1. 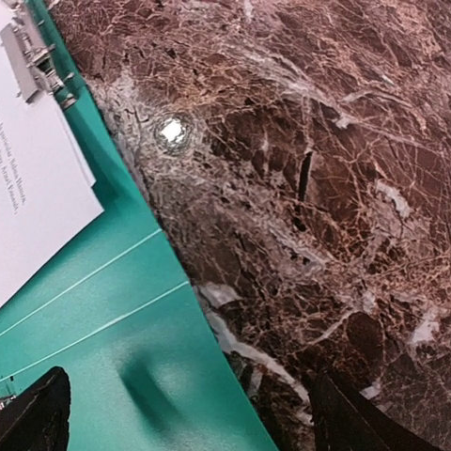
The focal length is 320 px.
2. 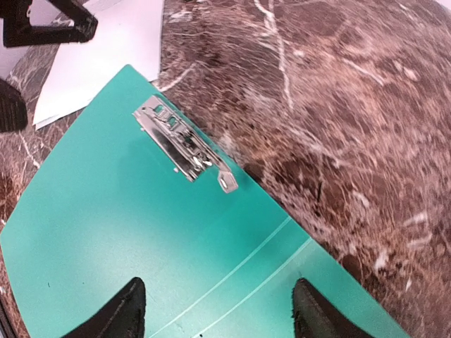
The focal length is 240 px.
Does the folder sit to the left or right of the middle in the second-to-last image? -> left
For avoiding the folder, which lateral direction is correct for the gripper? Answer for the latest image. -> right
